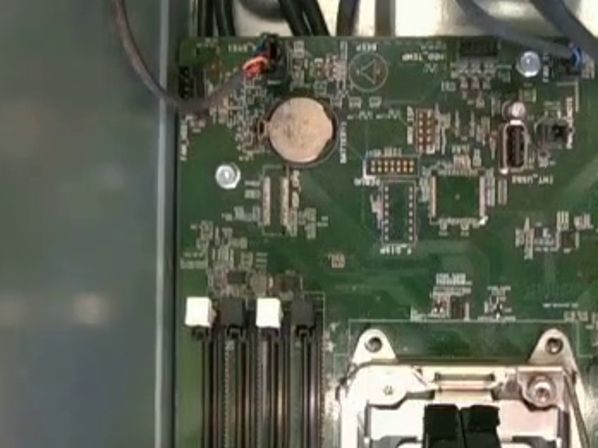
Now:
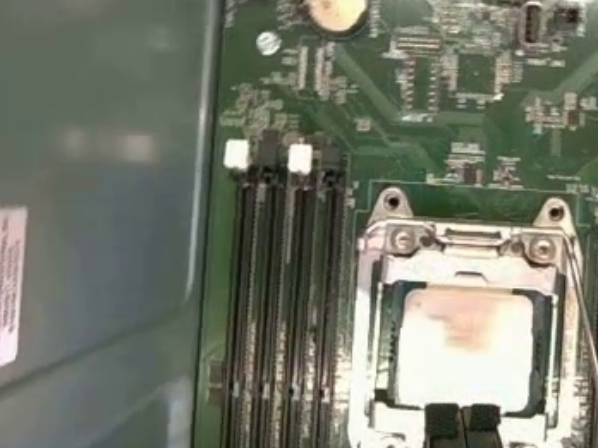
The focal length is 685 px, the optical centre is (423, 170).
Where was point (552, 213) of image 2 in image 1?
[550, 346]
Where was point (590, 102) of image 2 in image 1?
[584, 220]
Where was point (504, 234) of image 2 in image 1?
[498, 375]
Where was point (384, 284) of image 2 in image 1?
[370, 440]
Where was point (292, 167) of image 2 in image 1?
[261, 322]
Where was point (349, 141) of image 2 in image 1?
[323, 280]
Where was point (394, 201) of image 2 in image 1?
[376, 342]
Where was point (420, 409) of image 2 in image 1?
out of view
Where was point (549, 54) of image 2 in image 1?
[535, 169]
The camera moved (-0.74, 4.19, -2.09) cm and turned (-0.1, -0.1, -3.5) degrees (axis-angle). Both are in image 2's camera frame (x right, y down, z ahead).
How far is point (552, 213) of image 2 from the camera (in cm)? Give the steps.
Same point in image 1: (550, 346)
Lens distortion: small
Corrected for the turn = (550, 346) rotated by (0.1, 0.1, 3.5) degrees = (540, 352)
Disparity in y = 352 - 213 = 139 px
Pixels from centre = 352 - 170 = 182 px
Depth = (focal length * move down - pixels from centre * move ahead) / disparity = (685 * 4.19 - 182 * (-2.09)) / 139 = (2870.15 - (-380.38)) / 139 = 3250.53 / 139 = 23.4 cm
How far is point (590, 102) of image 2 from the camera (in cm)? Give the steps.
Same point in image 1: (584, 220)
Lens distortion: small
Corrected for the turn = (584, 220) rotated by (0.1, 0.1, 3.5) degrees = (582, 229)
Disparity in y = 229 - 102 = 127 px
Pixels from centre = 229 - 170 = 59 px
Depth = (focal length * move down - pixels from centre * move ahead) / disparity = (685 * 4.19 - 59 * (-2.09)) / 127 = (2870.15 - (-123.31)) / 127 = 2993.46 / 127 = 23.6 cm
